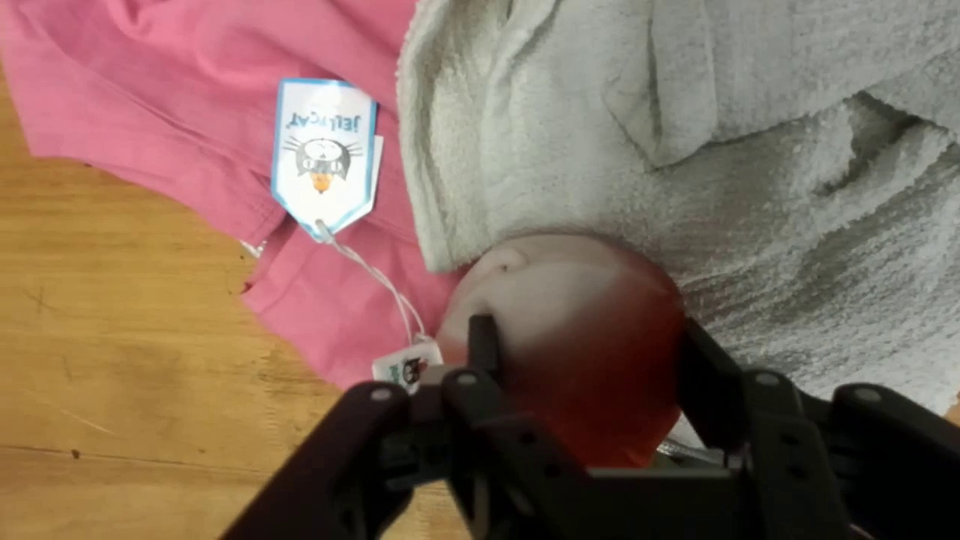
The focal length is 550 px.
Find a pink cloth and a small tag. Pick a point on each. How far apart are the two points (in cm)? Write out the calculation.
Pink cloth: at (145, 76), depth ≈ 19.6 cm
Small tag: at (328, 147), depth ≈ 17.8 cm
Offset in the image plane ≈ 7.6 cm
Depth offset = 19.6 − 17.8 = 1.8 cm
Distance = √(offset in the image plane² + depth offset²) = √(7.6² + 1.8²) = 7.8 cm
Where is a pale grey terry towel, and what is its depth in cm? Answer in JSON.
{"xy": [568, 96], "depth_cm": 16.3}
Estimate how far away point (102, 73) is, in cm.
19.3
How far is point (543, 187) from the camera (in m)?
0.169
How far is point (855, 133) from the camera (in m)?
0.153
